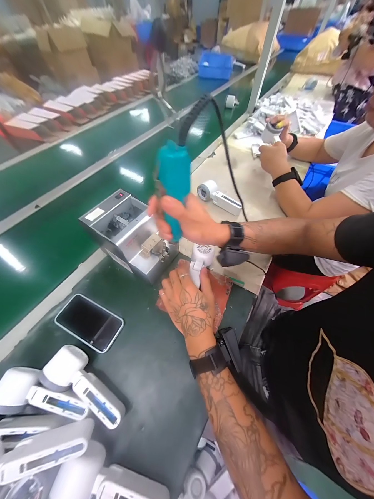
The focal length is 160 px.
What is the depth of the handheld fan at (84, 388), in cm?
29.8
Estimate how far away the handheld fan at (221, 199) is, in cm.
55.6
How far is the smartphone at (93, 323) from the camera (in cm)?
36.6
